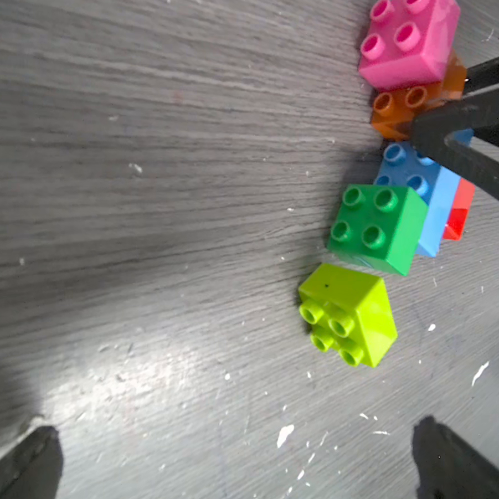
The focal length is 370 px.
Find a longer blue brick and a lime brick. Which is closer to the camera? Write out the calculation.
Longer blue brick: pixel (435, 217), depth ≈ 16.6 cm
Lime brick: pixel (354, 303), depth ≈ 14.3 cm
Comparison: 14.3 < 16.6
Closer to the camera: lime brick
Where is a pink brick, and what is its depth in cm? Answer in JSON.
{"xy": [408, 32], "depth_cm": 15.2}
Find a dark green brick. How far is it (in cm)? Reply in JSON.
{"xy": [374, 228], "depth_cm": 15.3}
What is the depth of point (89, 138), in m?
0.104
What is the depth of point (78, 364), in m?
0.110
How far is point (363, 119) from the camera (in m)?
0.176
